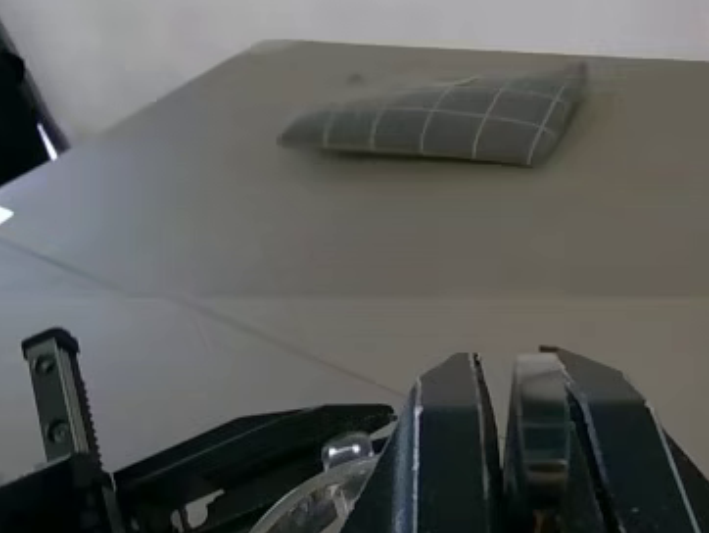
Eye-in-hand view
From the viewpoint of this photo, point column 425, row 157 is 22 inches away.
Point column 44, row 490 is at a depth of 7 inches.
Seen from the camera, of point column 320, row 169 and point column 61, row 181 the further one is point column 61, row 181.
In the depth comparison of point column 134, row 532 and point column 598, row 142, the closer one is point column 134, row 532.
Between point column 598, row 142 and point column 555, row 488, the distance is 19 inches.
